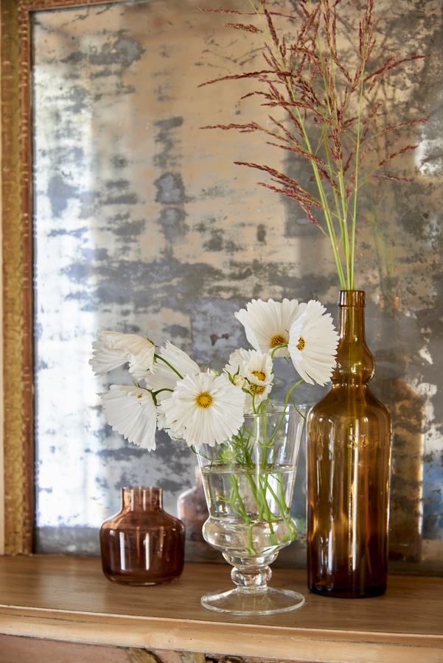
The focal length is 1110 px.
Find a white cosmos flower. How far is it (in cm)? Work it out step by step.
Position in the image: (313, 343)
Edges: (312, 299), (313, 383)
Span in the image = sqrt((313 - 312)**2 + (383 - 299)**2) = 84 px
Actual span ~ 7.6 cm
Distance from the camera = focal length * actual span / span in the image = 1110 * 7.6 / 84 = 100.4 cm
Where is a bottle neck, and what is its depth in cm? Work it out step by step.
Position in the image: (352, 341)
Edges: (351, 290), (353, 384)
Span in the image = sqrt((353 - 351)**2 + (384 - 290)**2) = 94 px
Actual span ~ 9.1 cm
Distance from the camera = focal length * actual span / span in the image = 1110 * 9.1 / 94 = 107.5 cm
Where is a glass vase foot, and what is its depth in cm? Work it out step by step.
Position in the image: (253, 601)
Edges: (201, 602), (304, 600)
Span in the image = sqrt((304 - 201)**2 + (602 - 600)**2) = 103 px
Actual span ~ 9.5 cm
Distance from the camera = focal length * actual span / span in the image = 1110 * 9.5 / 103 = 102.4 cm
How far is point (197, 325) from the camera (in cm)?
121.2
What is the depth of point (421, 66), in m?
1.155
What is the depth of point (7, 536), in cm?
124.9
